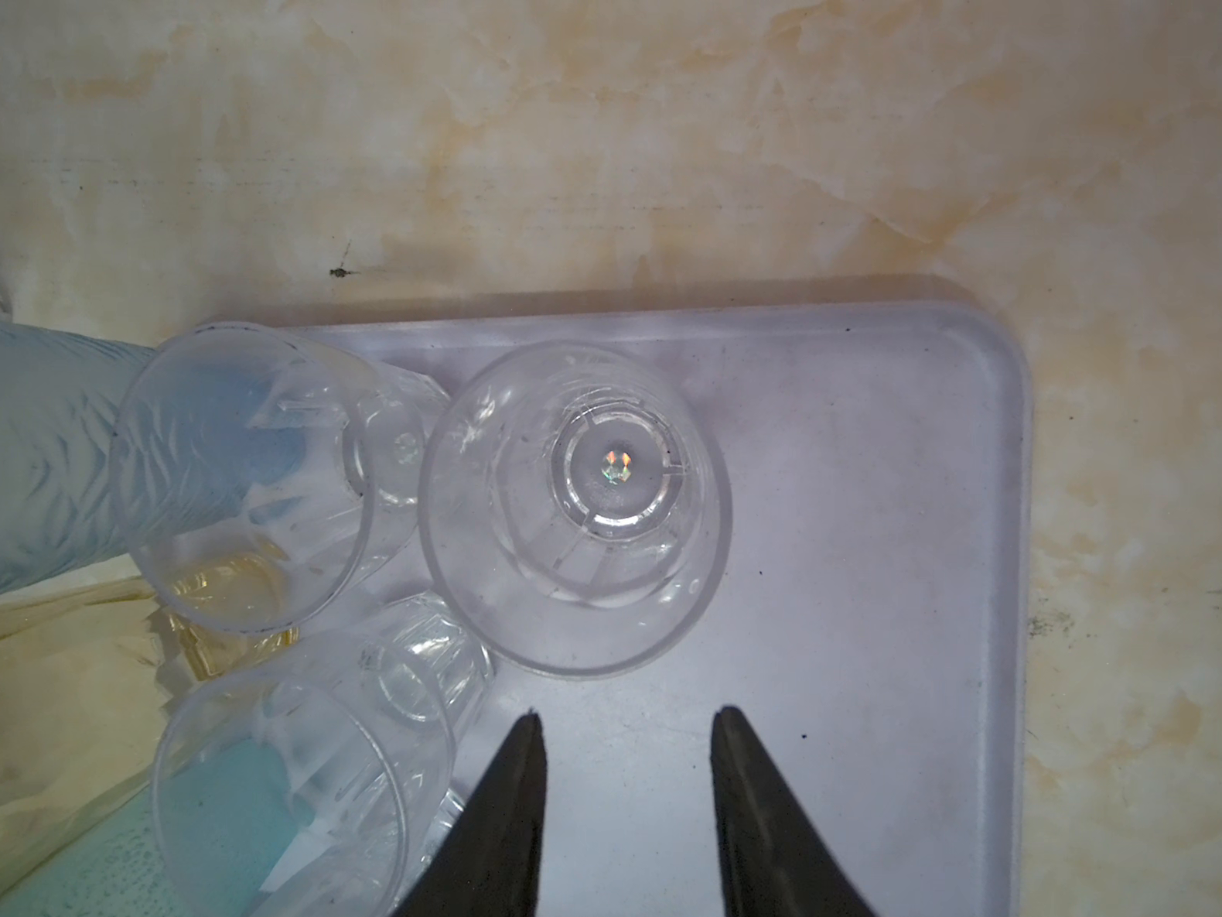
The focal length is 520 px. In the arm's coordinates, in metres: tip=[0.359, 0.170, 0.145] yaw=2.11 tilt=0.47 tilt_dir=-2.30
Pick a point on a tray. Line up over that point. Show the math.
Tray: pixel (857, 636)
Going straight down, the gripper lands at: (667, 560)
Gap right in the picture ≈ 0.079 m
Gap up in the picture ≈ -0.028 m
Picture right, in the arm's axes = (cos(yaw), sin(yaw)) = (cos(2.11), sin(2.11)) = (-0.513, 0.858)
Picture up, in the arm's axes = (-sin(yaw), cos(yaw)) = (-0.858, -0.513)
Move = gap right · picture right + gap up · picture up = 0.079 · (-0.513, 0.858) + (-0.028) · (-0.858, -0.513) = (-0.017, 0.082) m
Goal = tip + move = (0.359, 0.170) + (-0.017, 0.082) = (0.342, 0.252) m
Distance to move = √((-0.017)² + 0.082²) = 0.084 m
Lined up before moving (within 0.02 m)? 0.084 ≥ 0.02, so no
